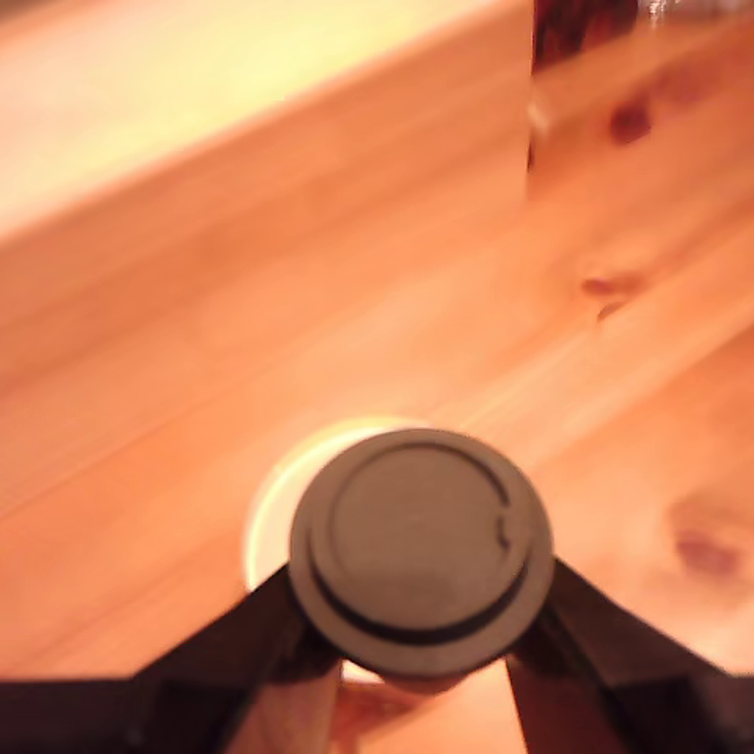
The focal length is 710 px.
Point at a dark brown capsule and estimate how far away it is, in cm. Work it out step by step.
Position in the image: (420, 542)
Opposite edges: (327, 460), (511, 643)
Size in the image = √((511 − 327)² + (643 − 460)²) = 260 px
True size ≈ 3.3 cm
Distance = focal length × true size ÷ size in the image = 710 × 3.3 ÷ 260 = 9.0 cm
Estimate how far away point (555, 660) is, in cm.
8.6
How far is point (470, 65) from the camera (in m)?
0.33
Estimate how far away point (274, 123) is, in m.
0.29
